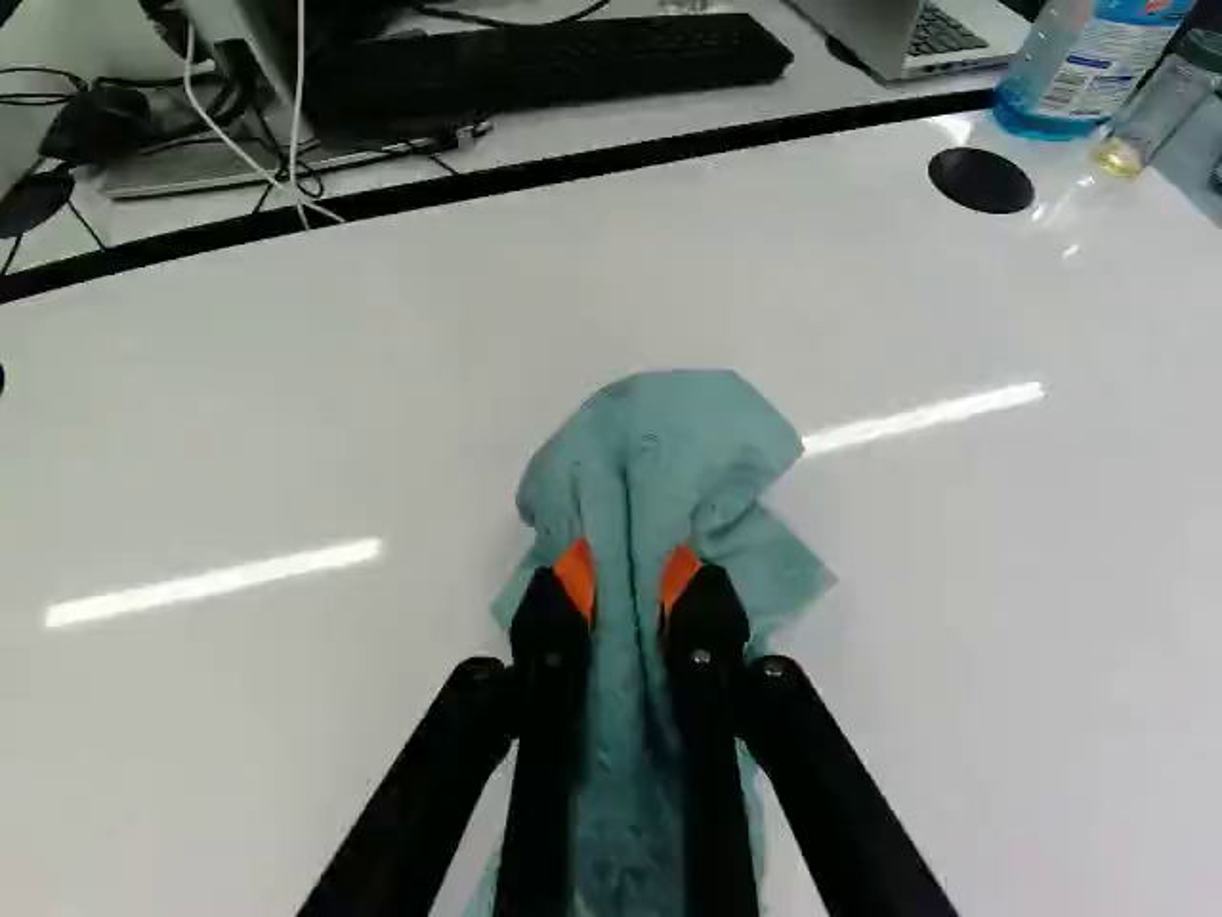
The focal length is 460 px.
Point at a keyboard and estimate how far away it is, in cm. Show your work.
Position in the image: (388, 86)
Edges: (305, 102), (766, 31)
Size in the image = sqrt((766 - 305)**2 + (102 - 31)**2) = 466 px
Actual size ~ 43.4 cm
Distance from the camera = focal length * actual size / size in the image = 460 * 43.4 / 466 = 42.8 cm
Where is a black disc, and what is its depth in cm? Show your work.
Position in the image: (978, 180)
Edges: (931, 163), (1034, 198)
Size in the image = sqrt((1034 - 931)**2 + (198 - 163)**2) = 109 px
Actual size ~ 9.2 cm
Distance from the camera = focal length * actual size / size in the image = 460 * 9.2 / 109 = 38.8 cm
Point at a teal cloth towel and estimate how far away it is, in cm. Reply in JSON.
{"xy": [663, 459], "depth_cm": 14.8}
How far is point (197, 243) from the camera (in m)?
0.36
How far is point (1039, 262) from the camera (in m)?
0.35
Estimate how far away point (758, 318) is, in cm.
32.8
